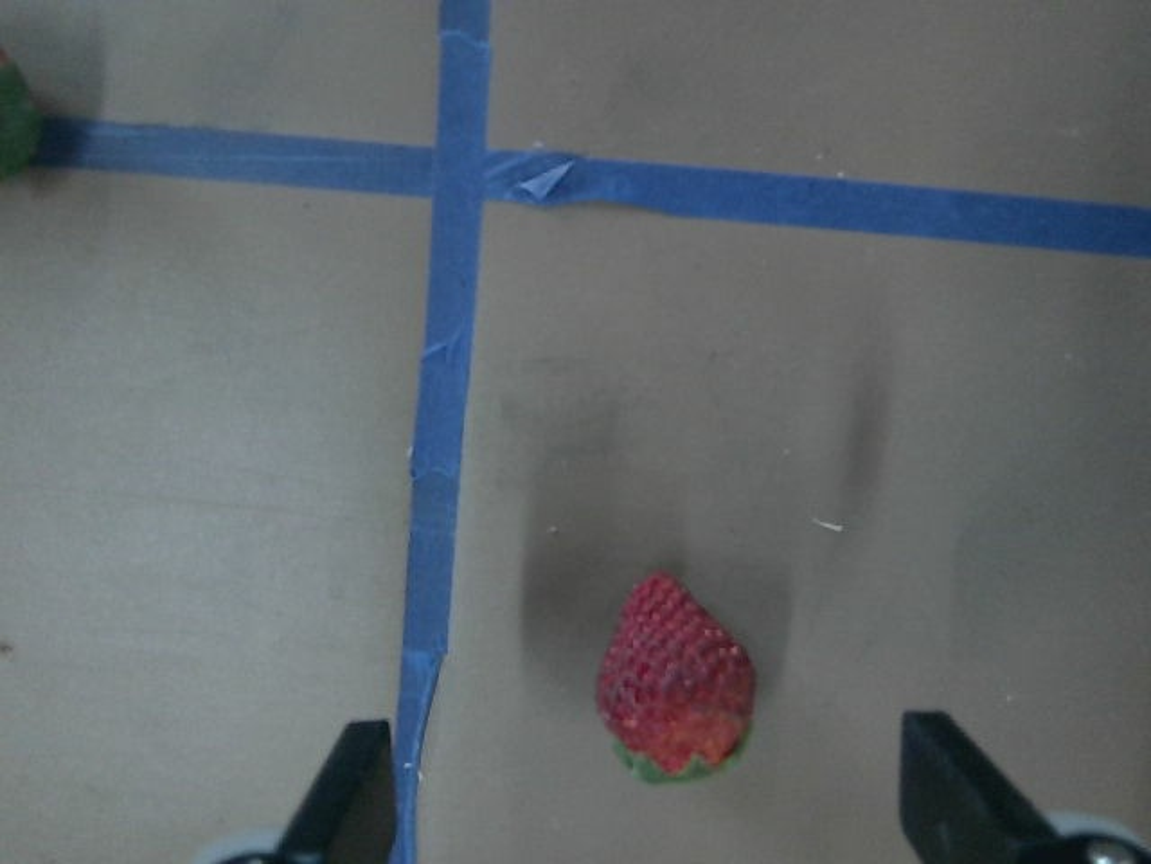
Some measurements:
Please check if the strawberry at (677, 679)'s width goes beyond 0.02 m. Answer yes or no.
Yes
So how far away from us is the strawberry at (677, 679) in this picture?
That's 15.7 cm.
